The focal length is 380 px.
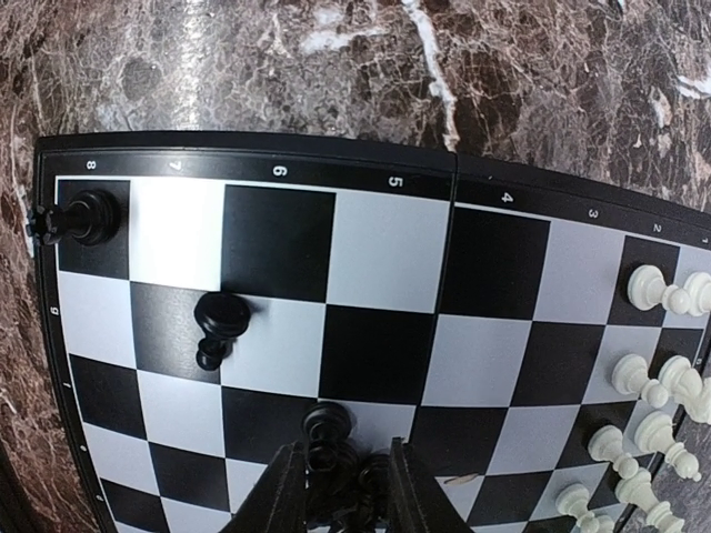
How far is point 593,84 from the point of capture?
4.25 inches

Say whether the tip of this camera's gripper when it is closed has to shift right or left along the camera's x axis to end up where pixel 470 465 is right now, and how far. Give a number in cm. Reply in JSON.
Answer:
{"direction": "right", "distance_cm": 4.5}

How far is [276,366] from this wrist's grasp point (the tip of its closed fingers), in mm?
36

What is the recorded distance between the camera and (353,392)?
11.4cm

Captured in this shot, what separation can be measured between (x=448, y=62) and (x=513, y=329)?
0.288ft

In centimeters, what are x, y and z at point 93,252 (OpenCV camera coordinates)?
(-8.2, -0.5, 10.6)

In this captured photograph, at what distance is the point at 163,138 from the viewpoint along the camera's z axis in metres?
0.099

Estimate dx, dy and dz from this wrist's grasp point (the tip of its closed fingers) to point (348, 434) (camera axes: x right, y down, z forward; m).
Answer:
(0.001, 0.001, 0.020)

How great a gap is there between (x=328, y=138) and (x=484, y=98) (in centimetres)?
5.5

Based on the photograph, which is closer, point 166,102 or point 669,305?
point 669,305

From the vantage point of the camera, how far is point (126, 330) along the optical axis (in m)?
0.111

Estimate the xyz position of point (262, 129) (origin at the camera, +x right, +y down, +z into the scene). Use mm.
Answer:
(-26, -44, 114)

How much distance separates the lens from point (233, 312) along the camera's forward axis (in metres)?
0.100

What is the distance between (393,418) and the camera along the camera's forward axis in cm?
11.6

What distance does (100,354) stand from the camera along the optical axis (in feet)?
0.371

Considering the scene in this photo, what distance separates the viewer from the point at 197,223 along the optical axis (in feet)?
0.341

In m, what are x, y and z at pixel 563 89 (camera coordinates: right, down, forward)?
(0.077, -0.063, 0.109)

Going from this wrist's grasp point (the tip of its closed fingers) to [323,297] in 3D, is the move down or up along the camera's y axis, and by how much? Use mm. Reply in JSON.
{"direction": "up", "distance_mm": 43}

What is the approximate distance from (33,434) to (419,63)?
25.0 cm

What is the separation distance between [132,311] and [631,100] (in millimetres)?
196

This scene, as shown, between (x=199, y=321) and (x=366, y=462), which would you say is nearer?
(x=199, y=321)

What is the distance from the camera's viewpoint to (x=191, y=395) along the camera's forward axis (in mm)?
116

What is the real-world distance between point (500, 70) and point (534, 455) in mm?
140

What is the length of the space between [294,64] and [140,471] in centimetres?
16.3
